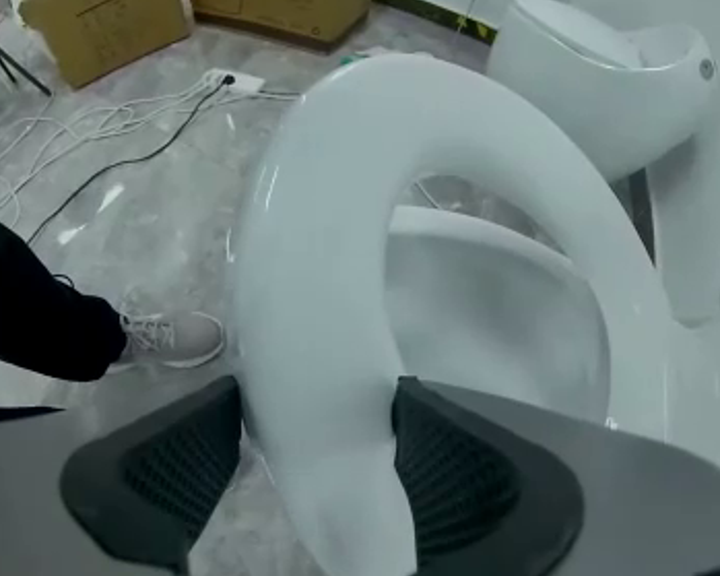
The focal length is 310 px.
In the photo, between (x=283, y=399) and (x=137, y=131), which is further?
(x=137, y=131)

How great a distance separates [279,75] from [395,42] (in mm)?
589

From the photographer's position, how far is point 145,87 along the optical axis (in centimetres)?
81.5

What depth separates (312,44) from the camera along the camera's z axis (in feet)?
3.210

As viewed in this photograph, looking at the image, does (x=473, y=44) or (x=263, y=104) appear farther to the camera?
(x=473, y=44)

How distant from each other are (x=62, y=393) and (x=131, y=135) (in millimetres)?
784

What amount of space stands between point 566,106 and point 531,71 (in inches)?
5.56

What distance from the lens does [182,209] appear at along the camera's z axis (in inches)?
28.20

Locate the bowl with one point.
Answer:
(502,296)

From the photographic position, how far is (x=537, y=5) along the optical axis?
62.7cm

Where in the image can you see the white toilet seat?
(318,314)

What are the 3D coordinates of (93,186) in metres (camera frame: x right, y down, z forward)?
(-0.777, -0.268, 0.678)

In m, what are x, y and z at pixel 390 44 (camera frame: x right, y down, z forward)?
(0.168, -1.041, 1.096)

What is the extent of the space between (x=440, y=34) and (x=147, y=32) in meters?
1.356

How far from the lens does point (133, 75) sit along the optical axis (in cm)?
82.6

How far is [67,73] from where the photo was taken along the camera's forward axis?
26.73 inches

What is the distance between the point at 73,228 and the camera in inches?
24.95

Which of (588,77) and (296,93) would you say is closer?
(588,77)

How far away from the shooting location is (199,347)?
62.4 centimetres
